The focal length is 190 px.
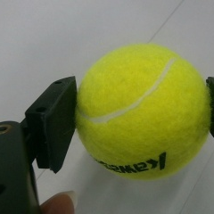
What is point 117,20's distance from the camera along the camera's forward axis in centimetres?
17.4

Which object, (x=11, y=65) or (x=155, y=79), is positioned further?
(x=11, y=65)

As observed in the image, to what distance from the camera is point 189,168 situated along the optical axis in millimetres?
131

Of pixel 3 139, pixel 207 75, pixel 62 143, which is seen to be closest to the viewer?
pixel 3 139

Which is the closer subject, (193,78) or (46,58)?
(193,78)

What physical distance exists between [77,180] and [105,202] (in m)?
0.024

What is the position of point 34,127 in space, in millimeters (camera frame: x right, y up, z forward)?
(-28, -8, 79)

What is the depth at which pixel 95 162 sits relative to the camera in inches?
5.36

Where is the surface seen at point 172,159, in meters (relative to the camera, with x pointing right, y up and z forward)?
(0.029, -0.023, 0.084)

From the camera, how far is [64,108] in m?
0.094

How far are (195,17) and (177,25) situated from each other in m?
0.022

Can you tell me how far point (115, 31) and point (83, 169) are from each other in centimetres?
11.8

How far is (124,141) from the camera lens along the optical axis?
0.081m

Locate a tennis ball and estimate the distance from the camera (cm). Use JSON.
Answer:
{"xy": [143, 117], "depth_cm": 7.8}

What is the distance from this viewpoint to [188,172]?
0.427 feet

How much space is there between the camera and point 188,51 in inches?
6.36

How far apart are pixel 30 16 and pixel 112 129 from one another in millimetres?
150

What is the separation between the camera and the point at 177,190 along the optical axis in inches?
5.01
